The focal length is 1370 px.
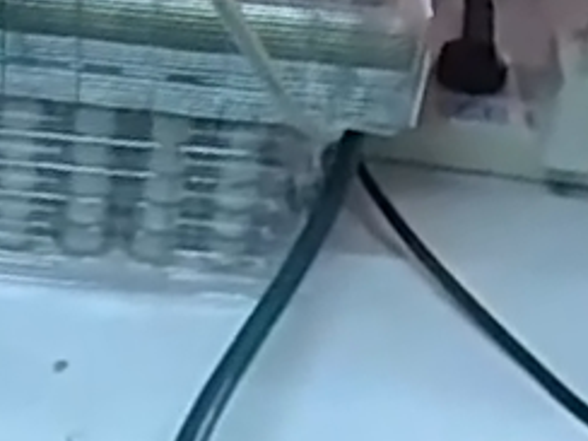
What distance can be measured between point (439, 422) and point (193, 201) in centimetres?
13.6

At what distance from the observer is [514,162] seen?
0.696 meters

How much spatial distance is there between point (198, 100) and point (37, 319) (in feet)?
0.375

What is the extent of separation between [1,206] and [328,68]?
0.160 m

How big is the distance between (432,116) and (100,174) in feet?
0.612

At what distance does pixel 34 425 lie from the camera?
526 mm

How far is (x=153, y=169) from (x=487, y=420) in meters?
0.166

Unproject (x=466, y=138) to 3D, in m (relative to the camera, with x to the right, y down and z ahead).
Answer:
(0.083, -0.041, 0.692)

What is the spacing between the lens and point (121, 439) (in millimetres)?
526

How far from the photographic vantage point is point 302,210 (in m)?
0.583

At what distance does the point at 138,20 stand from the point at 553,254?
0.836 feet

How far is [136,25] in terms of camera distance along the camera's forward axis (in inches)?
20.31

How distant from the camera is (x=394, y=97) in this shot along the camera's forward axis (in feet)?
1.743

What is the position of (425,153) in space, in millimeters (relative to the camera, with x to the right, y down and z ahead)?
(64, -34, 694)

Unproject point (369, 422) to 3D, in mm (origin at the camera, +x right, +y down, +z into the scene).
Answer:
(29, 78, 550)

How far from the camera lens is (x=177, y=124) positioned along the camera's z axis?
55.9 centimetres

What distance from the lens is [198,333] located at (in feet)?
1.864

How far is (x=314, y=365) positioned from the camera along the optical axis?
571 millimetres
